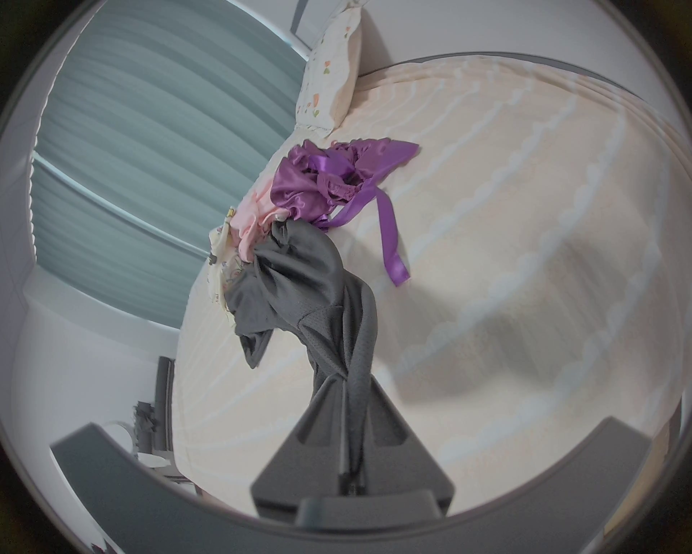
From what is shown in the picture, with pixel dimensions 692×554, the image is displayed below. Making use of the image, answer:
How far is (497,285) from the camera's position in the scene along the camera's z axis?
0.114 m

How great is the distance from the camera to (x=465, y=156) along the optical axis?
0.165m

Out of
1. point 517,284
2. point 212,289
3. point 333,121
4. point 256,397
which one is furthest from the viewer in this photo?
point 333,121

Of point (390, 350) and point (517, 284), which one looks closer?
point (517, 284)

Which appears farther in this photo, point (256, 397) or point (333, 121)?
point (333, 121)

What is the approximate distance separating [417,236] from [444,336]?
9.6 cm

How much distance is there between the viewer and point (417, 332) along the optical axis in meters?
0.142

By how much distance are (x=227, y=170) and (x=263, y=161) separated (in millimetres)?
291

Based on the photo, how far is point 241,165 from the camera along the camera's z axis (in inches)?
46.77

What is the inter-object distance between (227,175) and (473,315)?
5.564 feet

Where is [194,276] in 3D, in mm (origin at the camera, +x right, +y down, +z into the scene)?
(-1642, -16, 1685)

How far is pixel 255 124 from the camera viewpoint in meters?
1.019

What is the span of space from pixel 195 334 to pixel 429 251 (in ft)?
3.220

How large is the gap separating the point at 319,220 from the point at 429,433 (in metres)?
0.290

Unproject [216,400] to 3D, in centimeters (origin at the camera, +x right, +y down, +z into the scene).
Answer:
(-32.3, 30.7, 35.6)

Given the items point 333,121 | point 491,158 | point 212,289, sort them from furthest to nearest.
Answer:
point 333,121 > point 212,289 > point 491,158

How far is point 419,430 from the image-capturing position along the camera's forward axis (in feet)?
0.362

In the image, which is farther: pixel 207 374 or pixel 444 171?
pixel 207 374

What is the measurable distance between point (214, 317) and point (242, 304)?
40.2 centimetres

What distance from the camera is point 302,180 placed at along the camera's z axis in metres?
0.242

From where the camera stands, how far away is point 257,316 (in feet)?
0.848

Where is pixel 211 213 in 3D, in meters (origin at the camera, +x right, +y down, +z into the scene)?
(-1.162, -0.551, 1.353)

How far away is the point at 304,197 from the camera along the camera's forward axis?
0.878 ft
